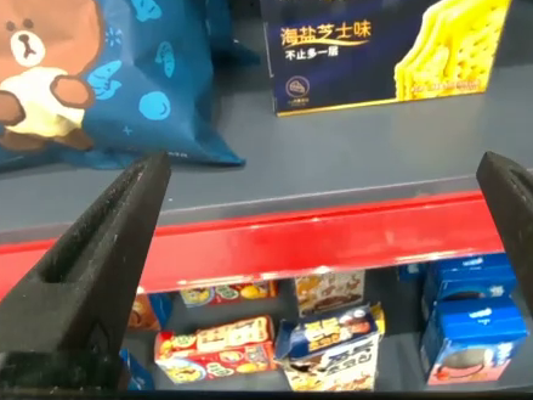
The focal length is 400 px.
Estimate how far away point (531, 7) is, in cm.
42.1
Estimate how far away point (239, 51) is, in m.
0.371
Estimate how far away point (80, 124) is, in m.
0.241
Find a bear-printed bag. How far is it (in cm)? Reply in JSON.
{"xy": [80, 41], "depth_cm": 22.5}
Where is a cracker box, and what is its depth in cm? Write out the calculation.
Pixel: (383, 29)
Endpoints: (266, 38), (499, 38)
Apparent size = 499 - 266 = 233 px
Real size ≈ 16.4 cm
Distance from the camera = focal length * real size / apparent size = 400 * 16.4 / 233 = 28.2 cm
